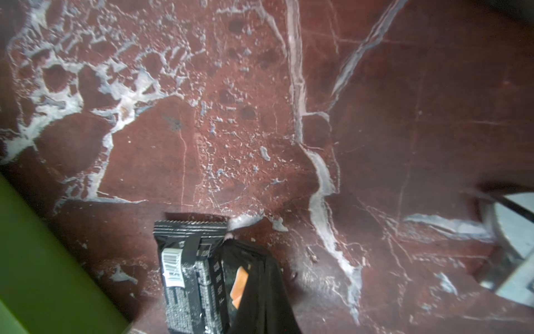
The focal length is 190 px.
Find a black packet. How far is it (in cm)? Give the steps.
Position in the image: (190, 241)
Endpoints: (162, 278), (223, 276)
Apparent size = √((223 − 162)² + (278 − 276)²) = 61 px
Physical size ≈ 4.3 cm
Distance from the camera = focal length × physical size ÷ apparent size = 190 × 4.3 ÷ 61 = 13.4 cm
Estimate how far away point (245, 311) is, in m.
0.064
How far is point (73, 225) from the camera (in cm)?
16.0
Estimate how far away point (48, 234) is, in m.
0.155
